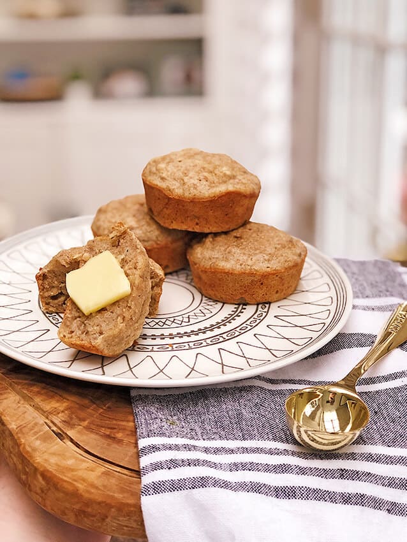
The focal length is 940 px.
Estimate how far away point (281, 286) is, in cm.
54.0
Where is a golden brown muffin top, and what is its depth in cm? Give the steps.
Pixel: (199, 175)
Edge pixels: (143, 170), (259, 180)
Size in the image = √((259 - 143)² + (180 - 170)²) = 116 px
True size ≈ 6.9 cm
Depth = focal length × true size / size in the image = 940 × 6.9 / 116 = 55.9 cm
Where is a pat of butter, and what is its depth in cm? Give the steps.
Pixel: (97, 283)
Edge pixels: (71, 298), (121, 268)
Size in the image = √((121 - 71)² + (298 - 268)²) = 58 px
True size ≈ 3.0 cm
Depth = focal length × true size / size in the image = 940 × 3.0 / 58 = 48.6 cm
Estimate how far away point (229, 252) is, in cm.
54.7
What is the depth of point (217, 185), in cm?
54.9
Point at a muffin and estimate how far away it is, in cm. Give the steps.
Pixel: (117, 313)
Edge pixels: (93, 352), (134, 234)
Size in the image = √((134 - 93)² + (352 - 234)²) = 125 px
True size ≈ 6.5 cm
Depth = focal length × true size / size in the image = 940 × 6.5 / 125 = 48.9 cm
